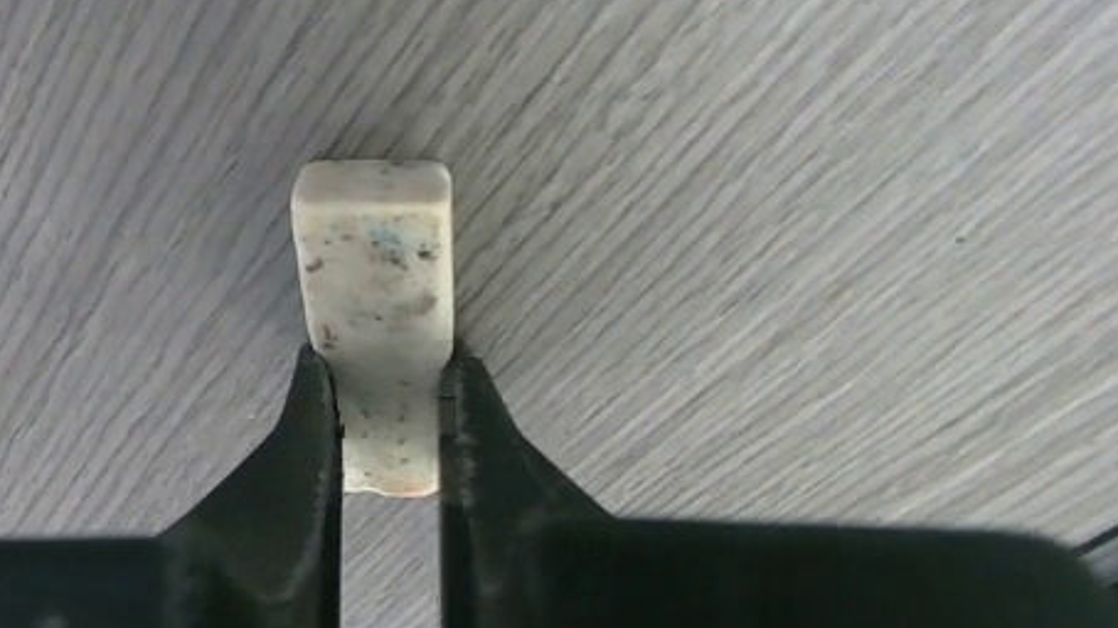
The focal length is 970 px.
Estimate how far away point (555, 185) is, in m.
0.131
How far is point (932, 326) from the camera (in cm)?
14.0
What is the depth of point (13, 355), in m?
0.158
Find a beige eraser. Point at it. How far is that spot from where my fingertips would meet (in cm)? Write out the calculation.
Where the fingertips would meet: pixel (404, 365), depth ≈ 14.9 cm
Beige eraser: pixel (375, 267), depth ≈ 12.7 cm
Forward = object depth - fingertip depth = 12.7 - 14.9 = -2.2 cm
Right of the fingertips ≈ -0.3 cm
Down from the fingertips ≈ -1.6 cm
Total distance = sqrt(forward^2 + right^2 + down^2) = sqrt((-2.2)^2 + (-0.3)^2 + (-1.6)^2) = 2.7 cm
